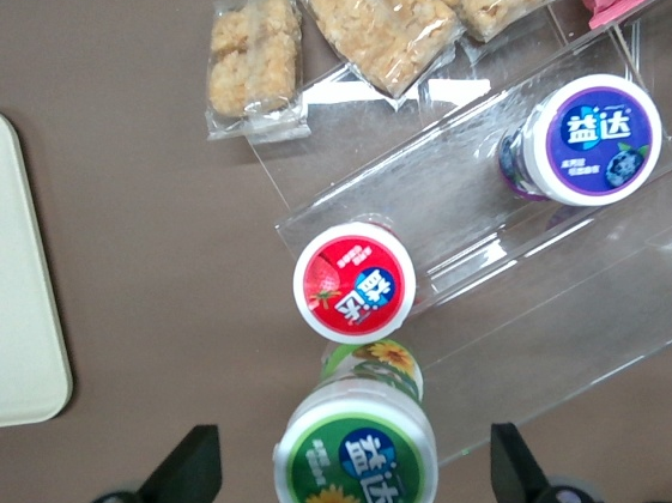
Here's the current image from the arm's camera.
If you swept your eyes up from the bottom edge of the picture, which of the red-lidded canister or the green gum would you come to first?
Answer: the green gum
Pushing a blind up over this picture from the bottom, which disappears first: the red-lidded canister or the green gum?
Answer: the green gum
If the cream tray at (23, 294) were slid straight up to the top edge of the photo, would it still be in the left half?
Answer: yes
